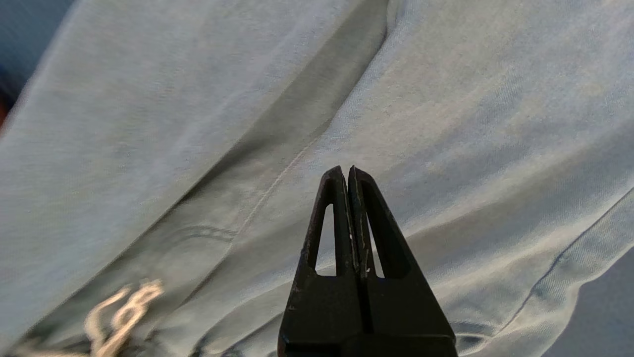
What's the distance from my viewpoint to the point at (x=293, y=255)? 256 mm
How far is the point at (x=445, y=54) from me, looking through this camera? 217 mm
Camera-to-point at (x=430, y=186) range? 234 mm
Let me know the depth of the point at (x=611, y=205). 215 mm
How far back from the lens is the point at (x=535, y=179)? 223 mm
